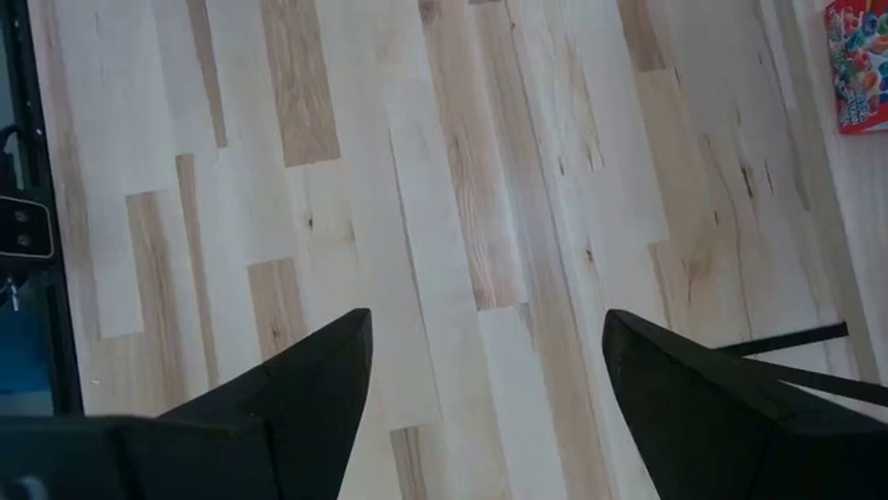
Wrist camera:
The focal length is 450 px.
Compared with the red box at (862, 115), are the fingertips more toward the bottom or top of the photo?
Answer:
bottom
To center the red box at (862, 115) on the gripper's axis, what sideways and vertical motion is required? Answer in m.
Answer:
0.205 meters to the right and 0.042 meters up
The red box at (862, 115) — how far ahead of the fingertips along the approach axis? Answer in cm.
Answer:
14.5 centimeters
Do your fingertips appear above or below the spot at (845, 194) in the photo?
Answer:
below
